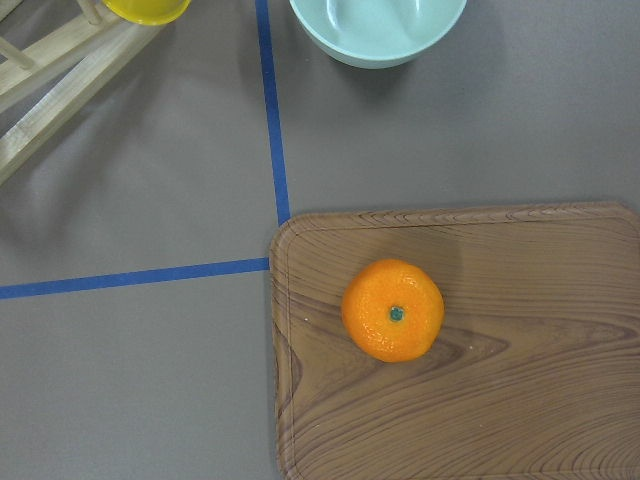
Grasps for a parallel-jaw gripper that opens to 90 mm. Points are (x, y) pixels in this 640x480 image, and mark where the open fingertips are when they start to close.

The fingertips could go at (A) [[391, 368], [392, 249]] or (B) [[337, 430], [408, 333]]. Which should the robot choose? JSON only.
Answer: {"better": "A", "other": "finger_hits_object"}

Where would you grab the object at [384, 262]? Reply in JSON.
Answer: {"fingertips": [[374, 370], [403, 248]]}

